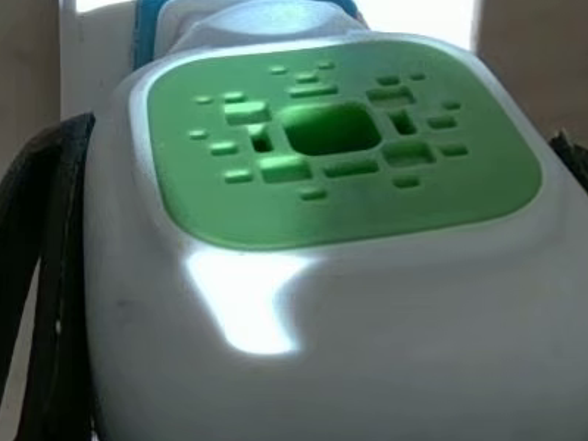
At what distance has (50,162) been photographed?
10.5 centimetres

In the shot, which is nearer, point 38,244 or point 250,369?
point 250,369

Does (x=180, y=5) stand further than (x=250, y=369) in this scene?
Yes

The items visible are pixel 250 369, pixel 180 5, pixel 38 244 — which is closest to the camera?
pixel 250 369

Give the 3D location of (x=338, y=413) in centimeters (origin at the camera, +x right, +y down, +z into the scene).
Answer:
(0.3, 1.5, 7.6)

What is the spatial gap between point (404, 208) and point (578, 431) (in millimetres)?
24

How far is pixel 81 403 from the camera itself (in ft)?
0.282

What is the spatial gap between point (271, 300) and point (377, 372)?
1.0 centimetres

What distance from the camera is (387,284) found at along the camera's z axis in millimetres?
79

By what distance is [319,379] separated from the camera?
76mm

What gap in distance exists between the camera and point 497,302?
8.0 centimetres

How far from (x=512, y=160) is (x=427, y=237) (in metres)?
0.014

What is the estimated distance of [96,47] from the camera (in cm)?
18.3

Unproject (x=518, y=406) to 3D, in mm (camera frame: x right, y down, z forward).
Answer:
(18, 15, 79)

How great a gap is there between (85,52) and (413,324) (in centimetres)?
12.4

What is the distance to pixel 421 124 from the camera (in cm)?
9.4

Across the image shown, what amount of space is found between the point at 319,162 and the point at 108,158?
0.072ft

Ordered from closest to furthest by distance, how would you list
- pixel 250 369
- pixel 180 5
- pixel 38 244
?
1. pixel 250 369
2. pixel 38 244
3. pixel 180 5

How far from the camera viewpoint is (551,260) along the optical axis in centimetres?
8.3

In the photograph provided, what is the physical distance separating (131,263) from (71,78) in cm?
11.1

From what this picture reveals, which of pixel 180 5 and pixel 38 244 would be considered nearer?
pixel 38 244

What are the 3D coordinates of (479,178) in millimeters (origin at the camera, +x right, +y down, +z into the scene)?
(17, -4, 88)

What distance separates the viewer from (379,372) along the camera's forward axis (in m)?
0.077
